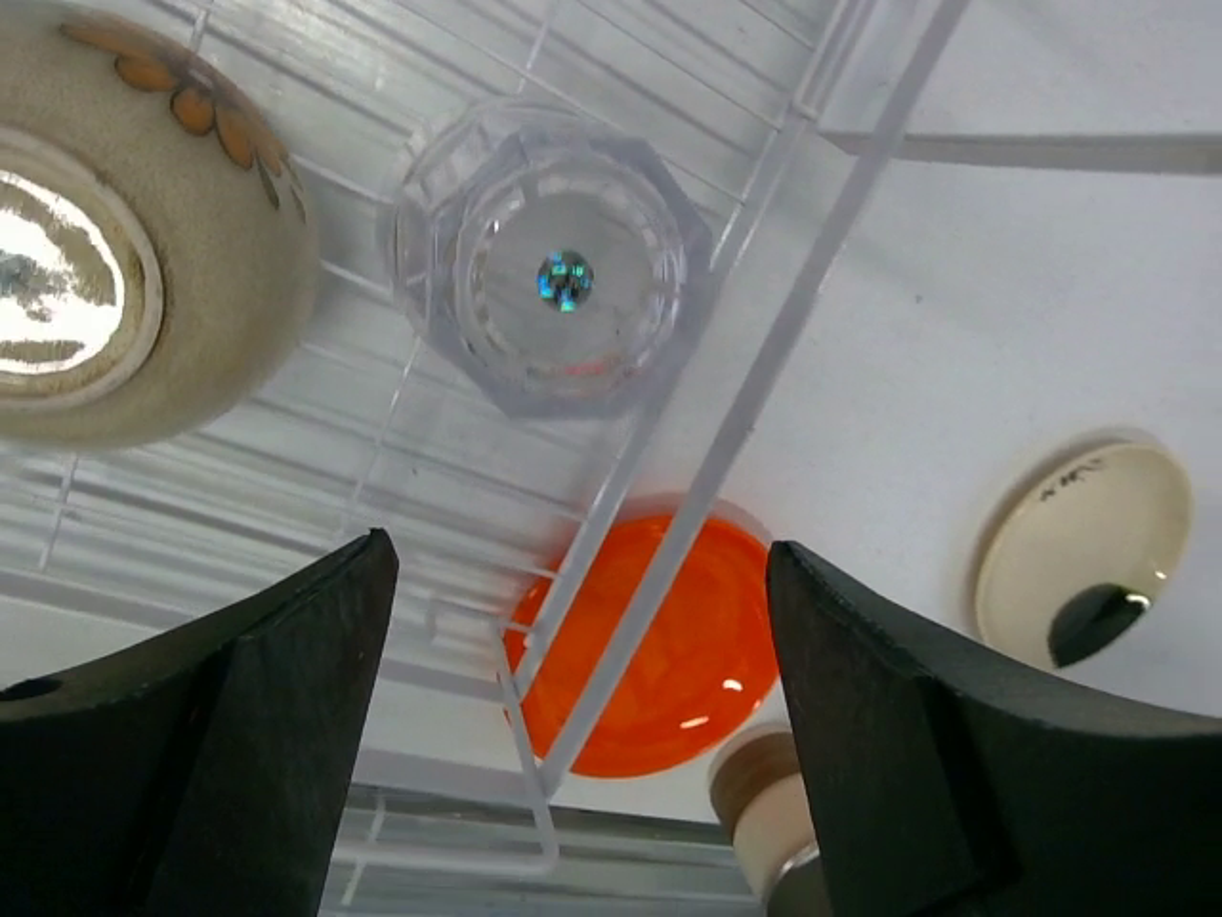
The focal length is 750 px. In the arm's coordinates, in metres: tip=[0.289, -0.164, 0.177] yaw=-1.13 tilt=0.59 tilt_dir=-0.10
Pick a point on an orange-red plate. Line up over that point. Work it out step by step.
Orange-red plate: pixel (701, 669)
Spot straight below the gripper: (460, 355)
Gap right in the image ≈ 0.112 m
Gap up in the image ≈ -0.173 m
Image right, in the arm's axes = (cos(yaw), sin(yaw)) = (cos(-1.13), sin(-1.13)) = (0.427, -0.904)
Image up, in the arm's axes = (-sin(yaw), cos(yaw)) = (0.904, 0.427)
Move = gap right × image right + gap up × image up = 0.112 × (0.427, -0.904) + (-0.173) × (0.904, 0.427) = (-0.109, -0.175) m
New position = tip + move = (0.289, -0.164) + (-0.109, -0.175) = (0.180, -0.339) m
Length of the move = √((-0.109)² + (-0.175)²) = 0.206 m
Already lined up (within 0.02 m)? 0.206 ≥ 0.02, so no
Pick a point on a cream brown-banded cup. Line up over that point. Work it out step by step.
Cream brown-banded cup: pixel (159, 234)
Spot straight below the gripper: (460, 355)
Gap right in the image ≈ -0.076 m
Gap up in the image ≈ 0.058 m
Image right, in the arm's axes = (cos(yaw), sin(yaw)) = (cos(-1.13), sin(-1.13)) = (0.427, -0.904)
Image up, in the arm's axes = (-sin(yaw), cos(yaw)) = (0.904, 0.427)
Move = gap right × image right + gap up × image up = -0.076 × (0.427, -0.904) + 0.058 × (0.904, 0.427) = (0.020, 0.093) m
New position = tip + move = (0.289, -0.164) + (0.020, 0.093) = (0.309, -0.071) m
Length of the move = √(0.020² + 0.093²) = 0.095 m
Already lined up (within 0.02 m)? 0.095 ≥ 0.02, so no
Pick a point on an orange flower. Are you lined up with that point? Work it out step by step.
Orange flower: pixel (149, 62)
Spot straight below the gripper: (460, 355)
Gap right in the image ≈ -0.077 m
Gap up in the image ≈ 0.095 m
Image right, in the arm's axes = (cos(yaw), sin(yaw)) = (cos(-1.13), sin(-1.13)) = (0.427, -0.904)
Image up, in the arm's axes = (-sin(yaw), cos(yaw)) = (0.904, 0.427)
Move = gap right × image right + gap up × image up = -0.077 × (0.427, -0.904) + 0.095 × (0.904, 0.427) = (0.053, 0.110) m
New position = tip + move = (0.289, -0.164) + (0.053, 0.110) = (0.342, -0.054) m
Length of the move = √(0.053² + 0.110²) = 0.122 m
Lined up (within 0.02 m)? 0.122 ≥ 0.02, so no
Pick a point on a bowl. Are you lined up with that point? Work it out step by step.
Bowl: pixel (1083, 553)
Spot straight below the gripper: (460, 355)
Gap right in the image ≈ 0.362 m
Gap up in the image ≈ -0.144 m
Image right, in the arm's axes = (cos(yaw), sin(yaw)) = (cos(-1.13), sin(-1.13)) = (0.427, -0.904)
Image up, in the arm's axes = (-sin(yaw), cos(yaw)) = (0.904, 0.427)
Move = gap right × image right + gap up × image up = 0.362 × (0.427, -0.904) + (-0.144) × (0.904, 0.427) = (0.024, -0.389) m
New position = tip + move = (0.289, -0.164) + (0.024, -0.389) = (0.313, -0.553) m
Length of the move = √(0.024² + (-0.389)²) = 0.390 m
Lined up (within 0.02 m)? 0.390 ≥ 0.02, so no
